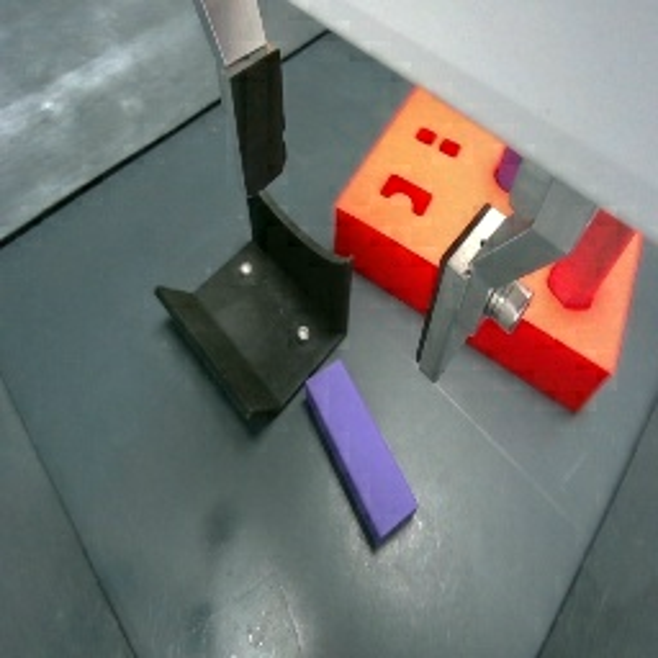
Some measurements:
The breadth of the purple bar located at column 381, row 492 is about 3.7 centimeters.
The scene depth at the purple bar located at column 381, row 492 is 27.0 centimeters.
